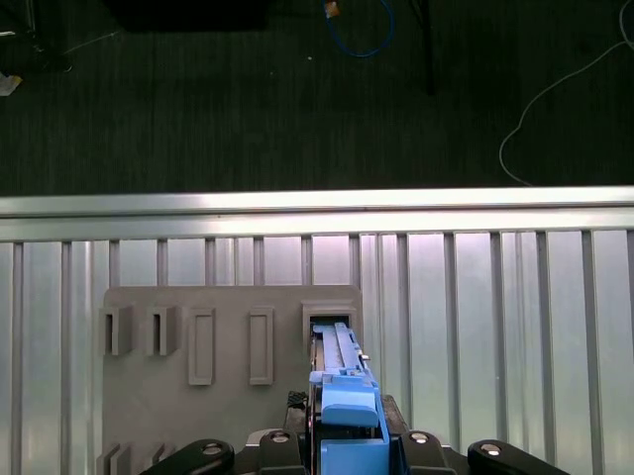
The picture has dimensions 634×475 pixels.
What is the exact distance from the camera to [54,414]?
31.4 centimetres

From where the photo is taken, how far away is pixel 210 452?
0.102m

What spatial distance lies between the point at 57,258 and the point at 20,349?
7.9 cm

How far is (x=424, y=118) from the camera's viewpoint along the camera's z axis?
117.6cm

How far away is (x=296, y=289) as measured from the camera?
31.7 centimetres

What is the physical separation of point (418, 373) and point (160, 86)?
45.21 inches

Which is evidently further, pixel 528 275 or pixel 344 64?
pixel 344 64

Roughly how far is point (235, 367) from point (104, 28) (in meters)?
1.263

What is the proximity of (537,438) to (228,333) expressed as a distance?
270 mm

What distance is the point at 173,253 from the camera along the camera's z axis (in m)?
0.322

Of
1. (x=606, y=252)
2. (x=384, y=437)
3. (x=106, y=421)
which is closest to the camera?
(x=384, y=437)

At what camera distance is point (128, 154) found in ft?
3.750

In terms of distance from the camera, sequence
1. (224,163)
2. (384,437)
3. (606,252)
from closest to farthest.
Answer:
(384,437) → (606,252) → (224,163)

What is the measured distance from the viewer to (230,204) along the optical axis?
0.325 metres

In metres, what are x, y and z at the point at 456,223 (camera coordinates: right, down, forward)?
(0.117, -0.016, 0.330)

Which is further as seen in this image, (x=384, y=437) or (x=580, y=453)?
(x=580, y=453)

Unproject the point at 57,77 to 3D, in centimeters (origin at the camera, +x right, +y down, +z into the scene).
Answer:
(-77.1, -49.1, 115.2)

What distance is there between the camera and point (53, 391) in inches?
12.38

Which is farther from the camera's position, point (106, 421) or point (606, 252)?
point (606, 252)

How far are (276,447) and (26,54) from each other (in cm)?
148.5

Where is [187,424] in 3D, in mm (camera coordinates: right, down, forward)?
(-103, 145, 310)

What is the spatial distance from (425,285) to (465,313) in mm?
41

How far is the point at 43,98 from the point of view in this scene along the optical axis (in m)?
1.149
